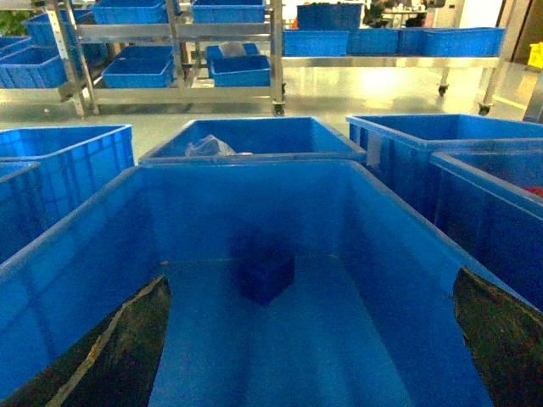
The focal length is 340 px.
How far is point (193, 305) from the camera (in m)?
0.441
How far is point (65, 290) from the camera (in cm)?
28.0
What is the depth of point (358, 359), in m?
0.356
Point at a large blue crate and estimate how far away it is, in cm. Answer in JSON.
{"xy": [253, 137], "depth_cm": 94.0}
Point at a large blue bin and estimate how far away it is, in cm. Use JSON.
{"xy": [362, 331], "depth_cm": 39.1}
